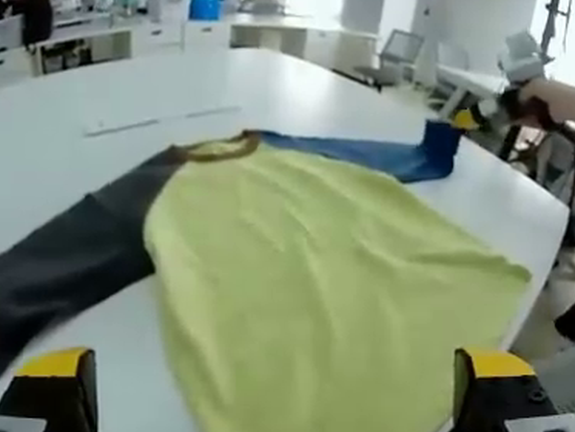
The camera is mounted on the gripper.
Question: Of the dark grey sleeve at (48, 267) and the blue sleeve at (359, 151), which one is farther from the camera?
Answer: blue sleeve

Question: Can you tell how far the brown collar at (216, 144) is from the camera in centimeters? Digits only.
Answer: 44.4

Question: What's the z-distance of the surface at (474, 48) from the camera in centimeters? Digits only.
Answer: 351.4

